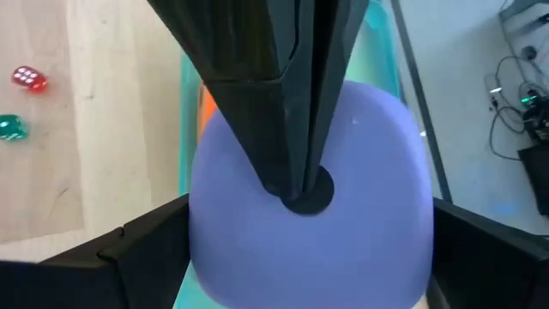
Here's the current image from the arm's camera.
Prompt: Find the gripper displacement, left-right and up-down in the camera view, that aligns it with the red die. Use centimeters. No need to be exact. Spell it out.
Response: left: nineteen centimetres, up: four centimetres

Prompt: How far forward is the red die, measured from the fingertips along where the gripper points (centimeters)? No need to be exact. Spell it out.
Response: ten centimetres

